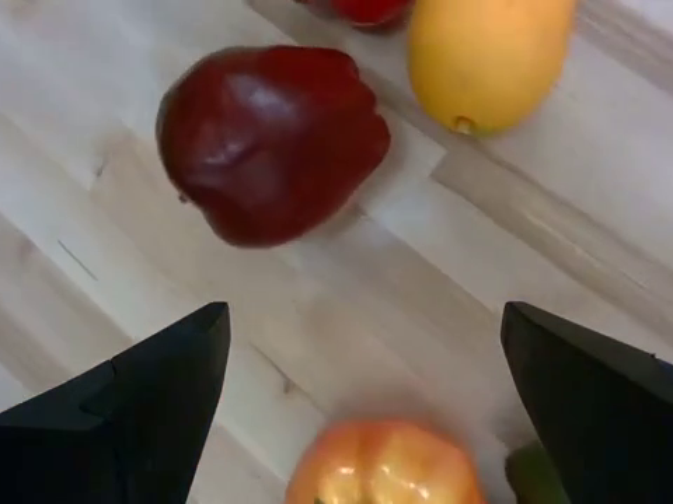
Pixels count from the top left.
Input: If you slide a sheet of paper down over the printed photo from its top edge, which of the red pepper at <272, 132> or the yellow fruit at <487, 44> gets hidden first?
Output: The yellow fruit.
Input: If the red pepper at <272, 132> tows the yellow fruit at <487, 44> behind it, which way is the pair heading in the image, left or right?
Output: Left.
Input: Which half of the picture (left or right) would you mask so that the yellow fruit at <487, 44> disappears?
Output: Right.
